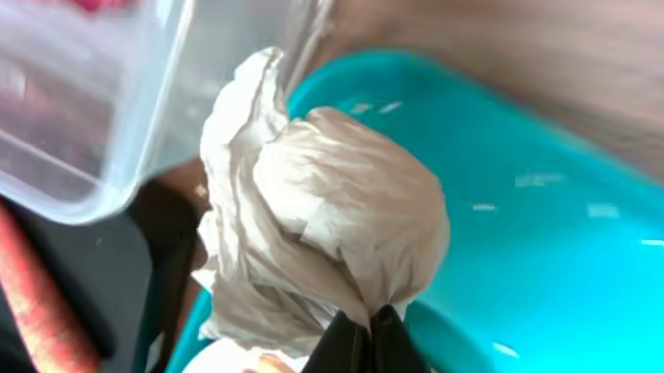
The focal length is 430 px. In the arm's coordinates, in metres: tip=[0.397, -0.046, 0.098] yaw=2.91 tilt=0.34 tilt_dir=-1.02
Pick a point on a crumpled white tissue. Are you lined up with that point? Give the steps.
Crumpled white tissue: at (322, 218)
Where the gripper would land: (422, 198)
Error right in the picture ≈ -0.011 m
Error up in the picture ≈ 0.023 m, ignoring height (the point only appears below the landing spot because of the viewpoint)
Picture right, in the arm's axes = (cos(yaw), sin(yaw)) = (cos(2.91), sin(2.91)) = (-0.973, 0.230)
Picture up, in the arm's axes = (-sin(yaw), cos(yaw)) = (-0.230, -0.973)
Move = error right × picture right + error up × picture up = -0.011 × (-0.973, 0.230) + 0.023 × (-0.230, -0.973) = (0.005, -0.025) m
New position = tip + move = (0.397, -0.046) + (0.005, -0.025) = (0.402, -0.071) m
Distance to move = √(0.005² + (-0.025)²) = 0.025 m
Lined up (within 0.02 m)? 0.025 ≥ 0.02, so no
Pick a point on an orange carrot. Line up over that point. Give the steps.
Orange carrot: at (27, 287)
Where the gripper would land: (422, 198)
Error right in the picture ≈ -0.226 m
Error up in the picture ≈ -0.067 m
Picture right, in the arm's axes = (cos(yaw), sin(yaw)) = (cos(2.91), sin(2.91)) = (-0.973, 0.230)
Picture up, in the arm's axes = (-sin(yaw), cos(yaw)) = (-0.230, -0.973)
Move = error right × picture right + error up × picture up = -0.226 × (-0.973, 0.230) + (-0.067) × (-0.230, -0.973) = (0.235, 0.013) m
New position = tip + move = (0.397, -0.046) + (0.235, 0.013) = (0.632, -0.033) m
Distance to move = √(0.235² + 0.013²) = 0.235 m
Lined up before the move (within 0.02 m)? 0.235 ≥ 0.02, so no
